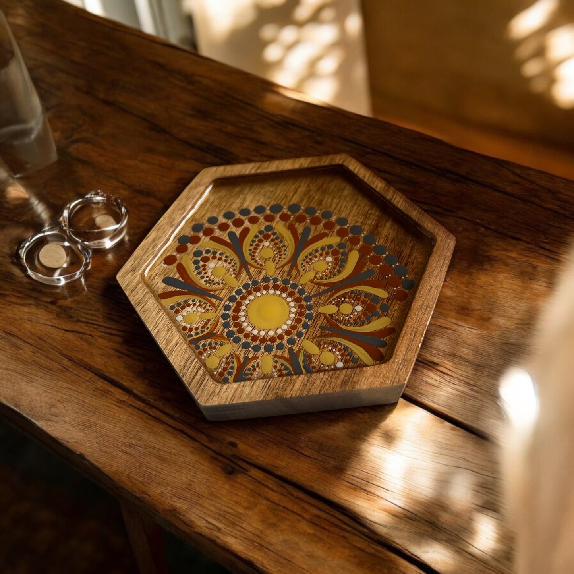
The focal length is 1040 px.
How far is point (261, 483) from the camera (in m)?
0.320
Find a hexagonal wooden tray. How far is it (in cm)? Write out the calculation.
Location: (290, 285)
Edges: (129, 296), (443, 273)
Size in pixels = sqrt((443 - 129)^2 + (296 - 273)^2) = 315 px
True size: about 10.7 cm
Depth = focal length * true size / size in pixels = 1040 * 10.7 / 315 = 35.3 cm
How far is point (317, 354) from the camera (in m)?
0.333
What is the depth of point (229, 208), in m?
0.381
